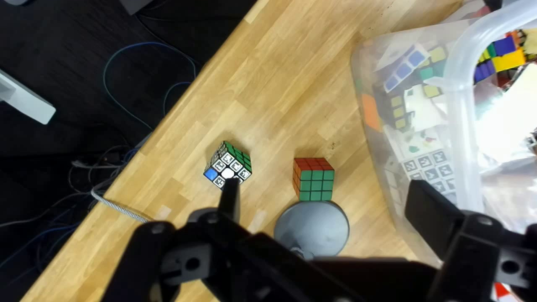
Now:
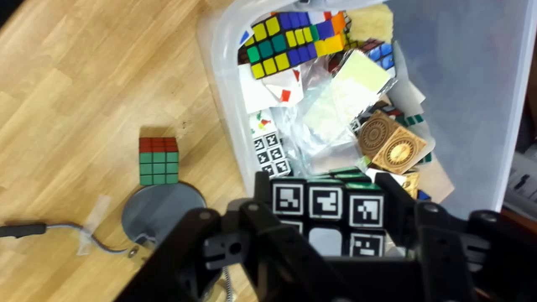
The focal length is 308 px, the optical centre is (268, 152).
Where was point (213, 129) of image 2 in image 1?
[359, 150]
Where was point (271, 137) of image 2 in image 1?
[438, 154]
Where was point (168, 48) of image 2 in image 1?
[324, 77]
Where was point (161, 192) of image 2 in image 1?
[309, 210]
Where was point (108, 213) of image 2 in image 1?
[263, 226]
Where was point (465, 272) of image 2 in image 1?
on the gripper
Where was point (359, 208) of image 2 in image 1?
out of view
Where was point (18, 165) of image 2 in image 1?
[201, 182]
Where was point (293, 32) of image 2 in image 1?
hidden
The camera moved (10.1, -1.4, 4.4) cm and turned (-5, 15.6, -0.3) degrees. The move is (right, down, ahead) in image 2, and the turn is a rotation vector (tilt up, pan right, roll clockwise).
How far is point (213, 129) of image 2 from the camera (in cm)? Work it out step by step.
Match in image 1: (359, 150)
Lens distortion: small
Without the rotation = (359, 150) rotated by (5, -15.6, 0.3) degrees = (273, 124)
Disparity in x = 273 - 213 = 60 px
Pixels from centre = 273 - 268 = 5 px
Depth = (focal length * move right - pixels from centre * move ahead) / disparity = (308 * 10.1 - 5 * 4.4) / 60 = (3110.8 - 22) / 60 = 3088.8 / 60 = 51.5 cm
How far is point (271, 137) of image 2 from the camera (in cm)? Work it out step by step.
Match in image 1: (438, 154)
Lens distortion: small
Without the rotation = (438, 154) rotated by (5, -15.6, 0.3) degrees = (341, 129)
Disparity in x = 341 - 271 = 70 px
Pixels from centre = 341 - 268 = 73 px
Depth = (focal length * move right - pixels from centre * move ahead) / disparity = (308 * 10.1 - 73 * 4.4) / 70 = (3110.8 - 321.2) / 70 = 2789.6 / 70 = 39.9 cm
